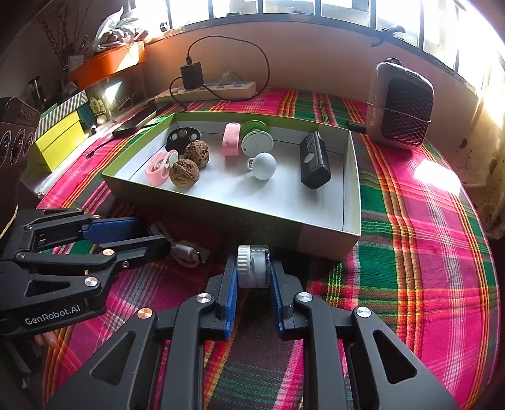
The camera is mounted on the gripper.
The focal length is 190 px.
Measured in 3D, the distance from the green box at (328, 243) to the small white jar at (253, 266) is 5 cm.
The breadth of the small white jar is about 2 cm.
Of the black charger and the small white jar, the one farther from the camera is the black charger.
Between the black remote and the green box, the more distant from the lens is the black remote.
